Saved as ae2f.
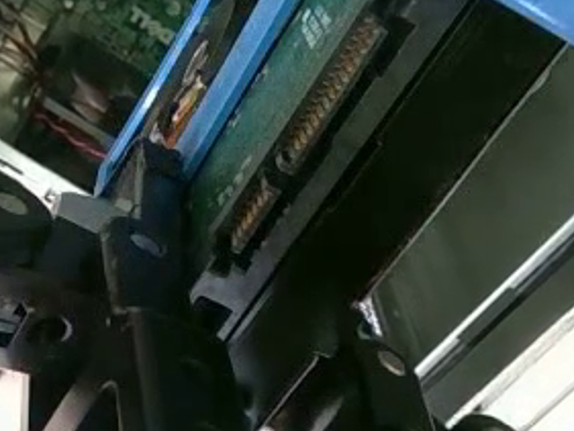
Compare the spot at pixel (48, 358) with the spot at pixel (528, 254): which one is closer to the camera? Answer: the spot at pixel (48, 358)
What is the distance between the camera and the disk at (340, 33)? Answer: approximately 12.2 centimeters
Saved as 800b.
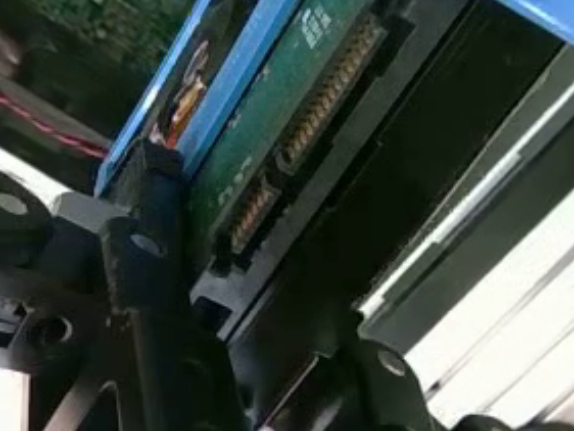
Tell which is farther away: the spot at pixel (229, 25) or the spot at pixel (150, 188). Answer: the spot at pixel (229, 25)
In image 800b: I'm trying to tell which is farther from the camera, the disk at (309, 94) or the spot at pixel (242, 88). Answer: the spot at pixel (242, 88)
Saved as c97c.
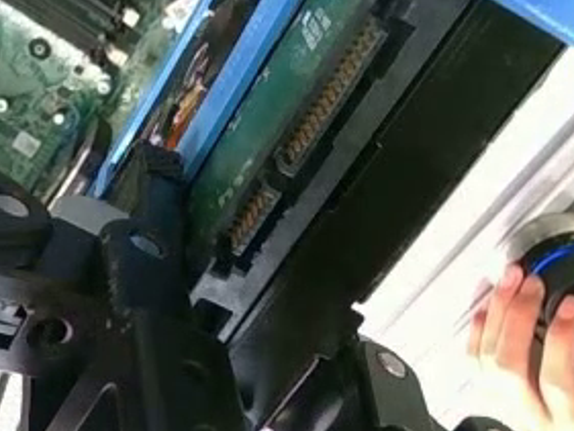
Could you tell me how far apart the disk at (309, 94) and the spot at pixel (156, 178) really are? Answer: approximately 3.7 centimeters
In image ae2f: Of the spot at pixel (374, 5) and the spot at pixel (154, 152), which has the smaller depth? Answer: the spot at pixel (374, 5)
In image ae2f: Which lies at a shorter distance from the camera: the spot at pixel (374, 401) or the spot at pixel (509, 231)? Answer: the spot at pixel (374, 401)
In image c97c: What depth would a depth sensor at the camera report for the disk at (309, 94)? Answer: approximately 12.2 centimeters
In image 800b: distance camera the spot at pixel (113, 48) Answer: approximately 42.9 centimeters
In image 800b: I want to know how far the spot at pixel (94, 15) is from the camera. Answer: approximately 42.0 centimeters
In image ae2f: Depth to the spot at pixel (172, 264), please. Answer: approximately 11.8 centimeters
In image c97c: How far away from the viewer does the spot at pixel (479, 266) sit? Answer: approximately 52.8 centimeters
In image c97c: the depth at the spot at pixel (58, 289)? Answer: approximately 10.9 centimeters
